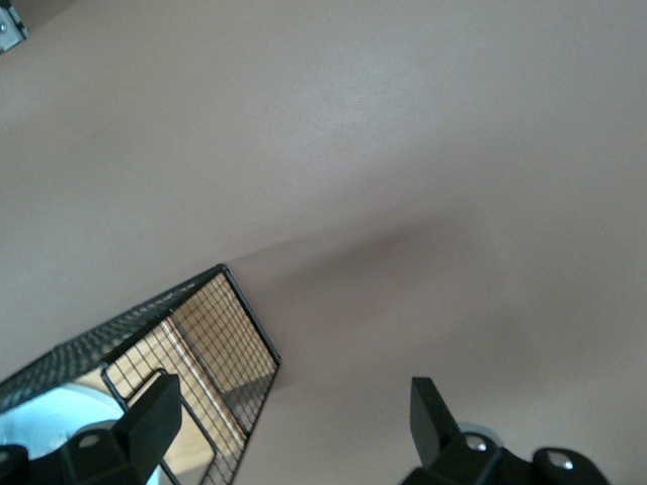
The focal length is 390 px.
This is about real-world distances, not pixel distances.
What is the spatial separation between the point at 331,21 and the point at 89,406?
1.529 ft

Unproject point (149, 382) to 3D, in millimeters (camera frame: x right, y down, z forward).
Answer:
(-147, 118, 330)

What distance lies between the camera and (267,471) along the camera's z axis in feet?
1.923

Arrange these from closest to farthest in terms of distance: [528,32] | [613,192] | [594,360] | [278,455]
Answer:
[528,32], [613,192], [594,360], [278,455]

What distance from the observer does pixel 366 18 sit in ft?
1.371

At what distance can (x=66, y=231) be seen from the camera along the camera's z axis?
0.520 m

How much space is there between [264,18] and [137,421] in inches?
17.06

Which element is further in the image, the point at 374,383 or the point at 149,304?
the point at 374,383

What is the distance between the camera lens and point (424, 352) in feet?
1.673

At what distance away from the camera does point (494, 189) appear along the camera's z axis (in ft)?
1.470

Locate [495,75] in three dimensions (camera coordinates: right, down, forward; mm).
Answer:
(185, -179, 417)

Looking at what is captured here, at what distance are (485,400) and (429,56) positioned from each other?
436 mm

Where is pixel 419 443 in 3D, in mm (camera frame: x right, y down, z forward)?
(33, 69, 133)

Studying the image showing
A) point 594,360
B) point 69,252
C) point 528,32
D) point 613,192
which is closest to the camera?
point 528,32

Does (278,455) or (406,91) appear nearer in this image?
(406,91)

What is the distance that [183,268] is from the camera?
0.516 m

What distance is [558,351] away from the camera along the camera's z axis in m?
0.490

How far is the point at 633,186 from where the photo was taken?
16.95 inches

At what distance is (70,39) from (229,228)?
11.19 inches

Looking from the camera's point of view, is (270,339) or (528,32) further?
(270,339)

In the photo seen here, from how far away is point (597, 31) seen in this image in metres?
0.397

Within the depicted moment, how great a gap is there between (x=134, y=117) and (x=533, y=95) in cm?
45.8

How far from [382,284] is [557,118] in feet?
0.883
